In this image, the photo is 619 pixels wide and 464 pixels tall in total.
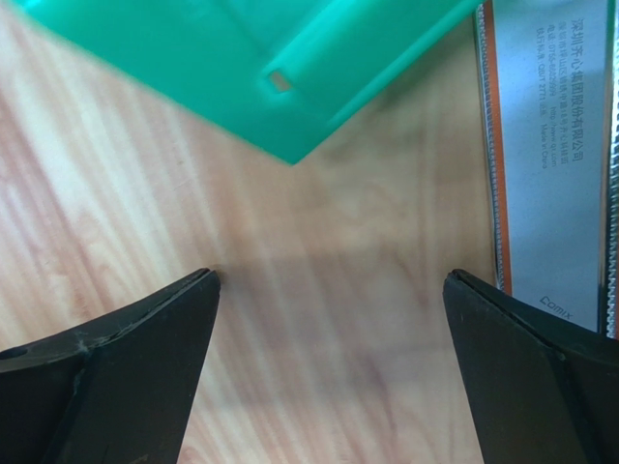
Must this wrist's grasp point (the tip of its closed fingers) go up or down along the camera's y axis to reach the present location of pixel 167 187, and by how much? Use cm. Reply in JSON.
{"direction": "up", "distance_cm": 3.2}

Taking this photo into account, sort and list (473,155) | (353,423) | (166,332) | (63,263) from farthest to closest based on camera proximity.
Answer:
(353,423)
(63,263)
(473,155)
(166,332)

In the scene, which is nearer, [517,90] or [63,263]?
[517,90]

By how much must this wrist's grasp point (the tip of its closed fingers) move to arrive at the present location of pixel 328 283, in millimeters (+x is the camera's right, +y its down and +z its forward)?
(0, 3, 4)

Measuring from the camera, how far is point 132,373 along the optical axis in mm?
92

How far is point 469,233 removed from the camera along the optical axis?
0.144 m

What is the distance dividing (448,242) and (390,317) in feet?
0.121

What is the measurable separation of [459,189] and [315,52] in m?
0.076

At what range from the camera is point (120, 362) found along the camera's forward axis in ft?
0.286

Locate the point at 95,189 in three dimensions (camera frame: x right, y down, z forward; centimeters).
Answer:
(-7.2, -1.4, 14.3)

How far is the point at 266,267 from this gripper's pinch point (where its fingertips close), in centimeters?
2.3

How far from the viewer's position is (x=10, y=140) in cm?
13.8

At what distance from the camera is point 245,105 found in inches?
3.30

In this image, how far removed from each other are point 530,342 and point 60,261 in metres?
0.154

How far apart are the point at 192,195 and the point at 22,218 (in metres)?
0.061

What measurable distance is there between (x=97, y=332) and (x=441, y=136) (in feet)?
0.359

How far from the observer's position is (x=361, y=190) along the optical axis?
0.139m

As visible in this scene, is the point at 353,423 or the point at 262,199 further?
the point at 353,423

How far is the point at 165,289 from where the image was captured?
0.122 metres

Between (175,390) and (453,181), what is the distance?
106mm

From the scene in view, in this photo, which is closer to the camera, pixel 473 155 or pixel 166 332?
pixel 166 332

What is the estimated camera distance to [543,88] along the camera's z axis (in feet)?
0.400

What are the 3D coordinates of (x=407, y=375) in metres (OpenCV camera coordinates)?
(0.040, 0.059, 0.169)

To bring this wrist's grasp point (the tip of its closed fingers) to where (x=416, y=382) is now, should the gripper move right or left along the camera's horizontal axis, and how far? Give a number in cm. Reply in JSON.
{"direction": "right", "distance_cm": 3.7}

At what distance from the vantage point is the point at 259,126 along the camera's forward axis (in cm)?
9.0

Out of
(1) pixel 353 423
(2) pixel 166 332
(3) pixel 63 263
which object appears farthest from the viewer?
(1) pixel 353 423

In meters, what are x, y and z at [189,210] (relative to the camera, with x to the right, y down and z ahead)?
(-0.041, -0.007, 0.145)
